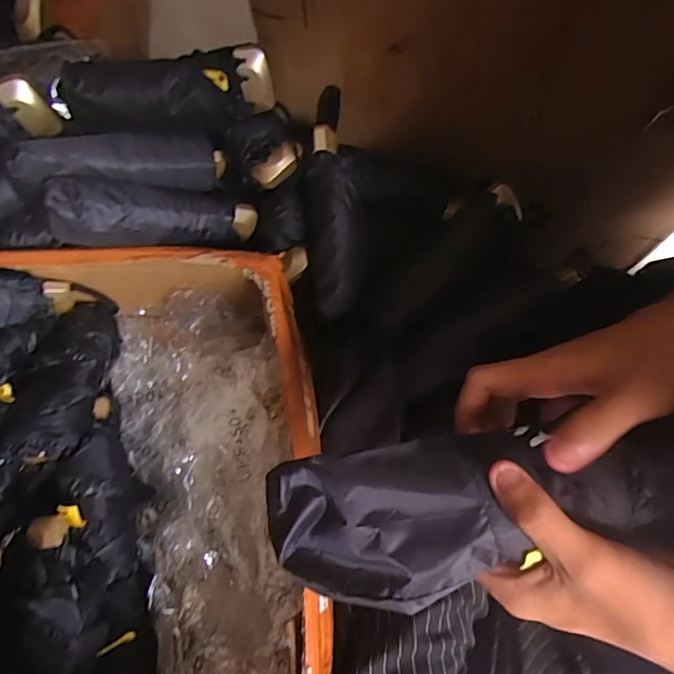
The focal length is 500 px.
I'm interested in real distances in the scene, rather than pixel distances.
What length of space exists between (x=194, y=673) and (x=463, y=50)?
0.577 m

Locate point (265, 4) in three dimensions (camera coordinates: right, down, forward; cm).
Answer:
(-5.7, -26.4, 39.6)

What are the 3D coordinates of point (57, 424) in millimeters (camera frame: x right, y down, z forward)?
(-242, 76, 432)

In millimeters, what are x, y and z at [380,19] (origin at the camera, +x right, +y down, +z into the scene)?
(33, -241, 379)

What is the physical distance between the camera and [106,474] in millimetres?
453

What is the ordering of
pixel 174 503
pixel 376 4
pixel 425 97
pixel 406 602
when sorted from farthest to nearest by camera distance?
pixel 174 503 → pixel 425 97 → pixel 376 4 → pixel 406 602

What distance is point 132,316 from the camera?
560 millimetres

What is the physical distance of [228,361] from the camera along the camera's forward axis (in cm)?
55.9

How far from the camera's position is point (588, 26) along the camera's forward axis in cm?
32.9

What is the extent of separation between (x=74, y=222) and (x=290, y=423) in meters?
0.227

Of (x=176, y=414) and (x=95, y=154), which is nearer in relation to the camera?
(x=95, y=154)

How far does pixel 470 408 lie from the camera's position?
29.0 cm

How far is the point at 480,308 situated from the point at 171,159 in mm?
293

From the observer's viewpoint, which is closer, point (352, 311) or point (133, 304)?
point (352, 311)

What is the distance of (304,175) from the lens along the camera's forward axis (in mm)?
453

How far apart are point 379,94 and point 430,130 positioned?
0.180ft

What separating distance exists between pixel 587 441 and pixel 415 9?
321 mm

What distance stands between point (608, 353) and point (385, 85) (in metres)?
0.302

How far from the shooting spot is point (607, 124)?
0.394m

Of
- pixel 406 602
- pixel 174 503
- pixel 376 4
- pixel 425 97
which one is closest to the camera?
pixel 406 602

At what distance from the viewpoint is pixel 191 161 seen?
433mm

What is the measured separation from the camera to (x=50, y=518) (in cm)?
41.6

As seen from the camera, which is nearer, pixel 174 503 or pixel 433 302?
pixel 433 302
